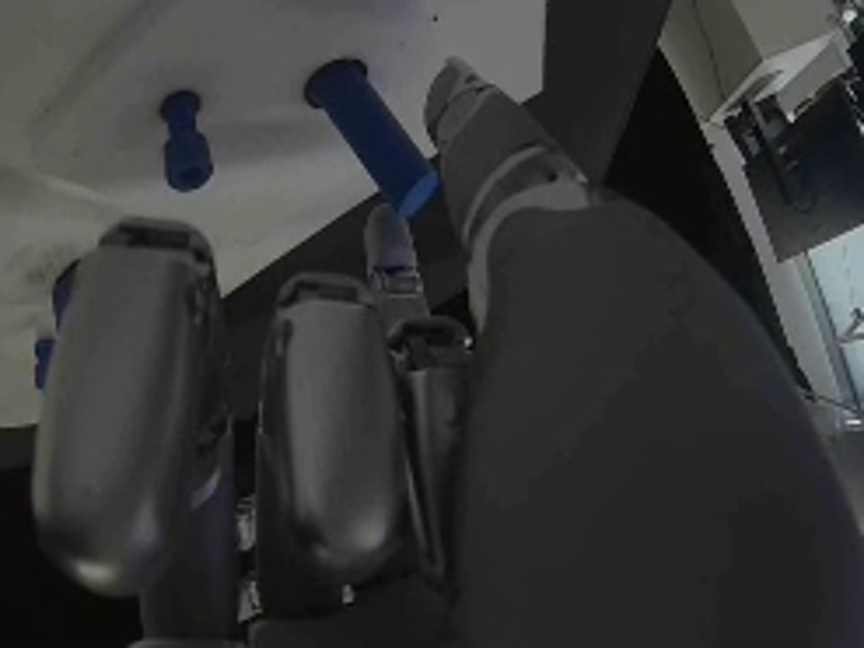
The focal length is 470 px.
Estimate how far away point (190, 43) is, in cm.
10.0
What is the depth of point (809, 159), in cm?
135.4
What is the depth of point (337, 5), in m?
0.120
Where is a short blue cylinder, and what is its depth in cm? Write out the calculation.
Pixel: (341, 89)
Endpoints: (325, 68), (426, 199)
Span in the image = √((426 - 325)² + (199 - 68)²) = 165 px
Actual span ≈ 4.8 cm
Depth = focal length × actual span / span in the image = 470 × 4.8 / 165 = 13.7 cm
